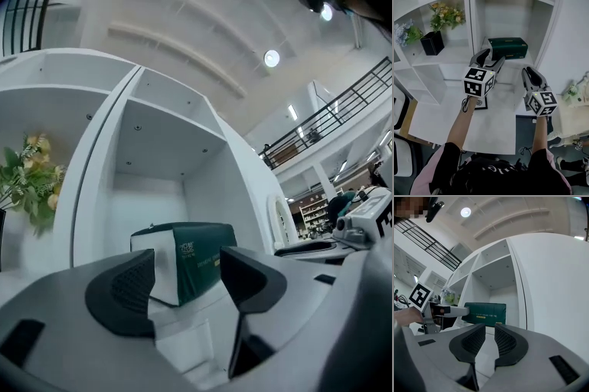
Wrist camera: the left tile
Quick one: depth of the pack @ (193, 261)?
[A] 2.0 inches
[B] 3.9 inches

B

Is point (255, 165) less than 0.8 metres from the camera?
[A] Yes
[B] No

B

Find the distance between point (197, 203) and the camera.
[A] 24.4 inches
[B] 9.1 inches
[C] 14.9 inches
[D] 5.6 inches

C

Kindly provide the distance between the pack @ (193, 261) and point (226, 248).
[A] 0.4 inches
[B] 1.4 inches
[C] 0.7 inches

B

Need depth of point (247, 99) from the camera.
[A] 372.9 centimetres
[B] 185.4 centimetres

A

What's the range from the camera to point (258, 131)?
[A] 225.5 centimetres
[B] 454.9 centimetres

B

